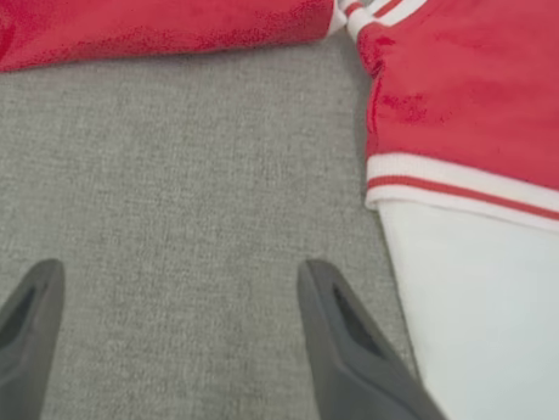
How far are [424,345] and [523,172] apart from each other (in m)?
0.07

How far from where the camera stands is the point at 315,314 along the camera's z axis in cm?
9.5

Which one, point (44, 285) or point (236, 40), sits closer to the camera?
point (44, 285)

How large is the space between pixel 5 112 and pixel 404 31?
146 mm

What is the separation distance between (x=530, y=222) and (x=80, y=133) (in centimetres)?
13.8

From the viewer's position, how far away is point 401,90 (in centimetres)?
19.9

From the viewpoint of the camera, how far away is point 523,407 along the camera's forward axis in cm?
15.8

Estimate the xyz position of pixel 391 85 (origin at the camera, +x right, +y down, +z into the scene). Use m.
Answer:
(0.035, -0.040, 0.199)

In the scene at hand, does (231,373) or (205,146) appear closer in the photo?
(231,373)

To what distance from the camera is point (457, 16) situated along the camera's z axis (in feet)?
0.78

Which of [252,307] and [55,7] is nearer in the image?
[252,307]

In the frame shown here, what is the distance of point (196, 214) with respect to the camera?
174 mm

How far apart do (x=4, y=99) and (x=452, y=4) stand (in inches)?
6.81

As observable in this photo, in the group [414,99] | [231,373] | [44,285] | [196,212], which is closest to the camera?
[44,285]

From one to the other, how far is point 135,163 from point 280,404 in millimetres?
83

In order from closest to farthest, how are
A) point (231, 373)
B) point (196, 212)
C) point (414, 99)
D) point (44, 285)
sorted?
1. point (44, 285)
2. point (231, 373)
3. point (196, 212)
4. point (414, 99)

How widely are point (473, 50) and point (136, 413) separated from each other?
0.568 ft

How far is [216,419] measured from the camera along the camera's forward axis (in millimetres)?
146

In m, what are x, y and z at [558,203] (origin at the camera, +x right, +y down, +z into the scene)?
(0.081, -0.002, 0.190)

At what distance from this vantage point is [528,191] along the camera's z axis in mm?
191

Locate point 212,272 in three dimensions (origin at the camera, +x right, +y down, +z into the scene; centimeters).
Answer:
(-1.9, 1.7, 16.4)

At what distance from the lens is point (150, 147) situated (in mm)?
185

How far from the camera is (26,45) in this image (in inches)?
7.75
